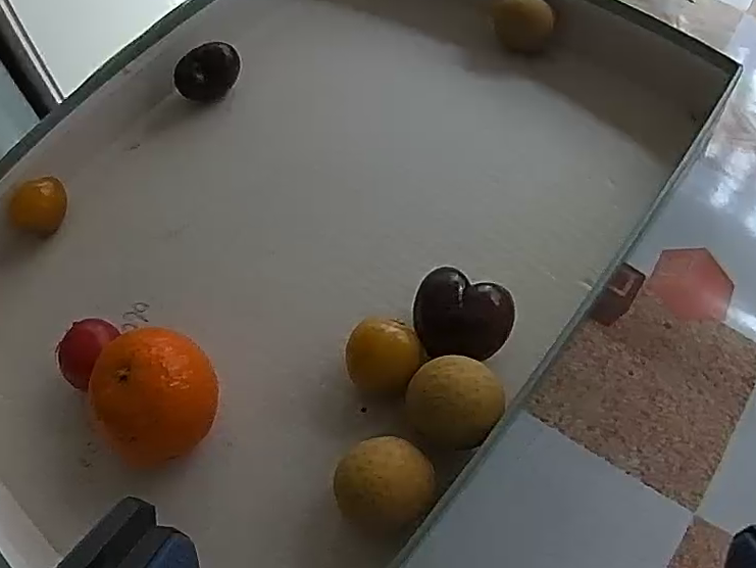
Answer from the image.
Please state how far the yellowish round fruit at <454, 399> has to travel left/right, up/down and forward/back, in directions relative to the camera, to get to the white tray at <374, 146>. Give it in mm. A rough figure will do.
Left by 30 mm, up by 89 mm, forward by 63 mm
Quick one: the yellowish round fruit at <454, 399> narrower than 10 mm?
No
